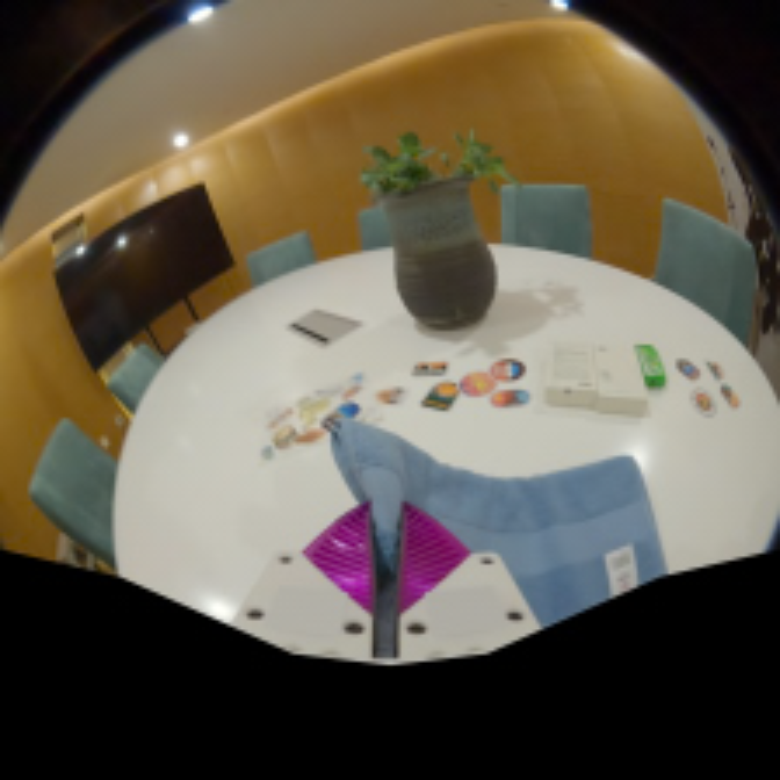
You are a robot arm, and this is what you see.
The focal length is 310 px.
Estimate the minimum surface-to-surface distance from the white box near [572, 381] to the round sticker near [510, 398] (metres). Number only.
0.03
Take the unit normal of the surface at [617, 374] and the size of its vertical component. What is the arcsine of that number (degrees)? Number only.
89
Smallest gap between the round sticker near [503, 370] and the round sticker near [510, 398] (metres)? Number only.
0.03
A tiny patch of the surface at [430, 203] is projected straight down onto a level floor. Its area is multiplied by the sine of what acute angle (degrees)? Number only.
9
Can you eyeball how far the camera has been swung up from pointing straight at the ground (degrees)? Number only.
55
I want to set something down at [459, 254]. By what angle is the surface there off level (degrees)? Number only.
78
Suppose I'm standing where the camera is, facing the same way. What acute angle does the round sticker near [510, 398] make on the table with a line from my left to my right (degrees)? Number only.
8
